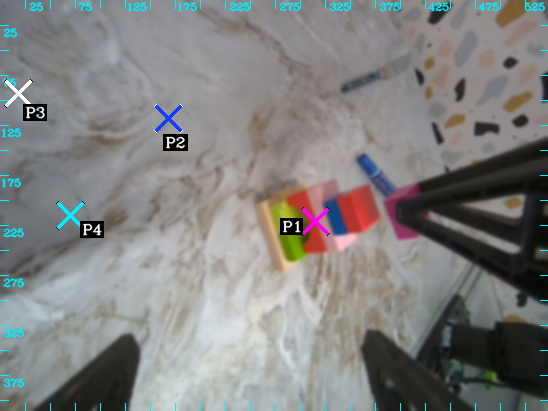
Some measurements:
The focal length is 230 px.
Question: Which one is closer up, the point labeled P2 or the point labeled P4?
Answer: The point labeled P4.

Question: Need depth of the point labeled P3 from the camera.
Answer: ~6.2 inches.

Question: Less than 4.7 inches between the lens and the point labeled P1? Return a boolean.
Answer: False

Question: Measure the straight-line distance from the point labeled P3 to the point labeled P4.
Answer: ~3.6 inches.

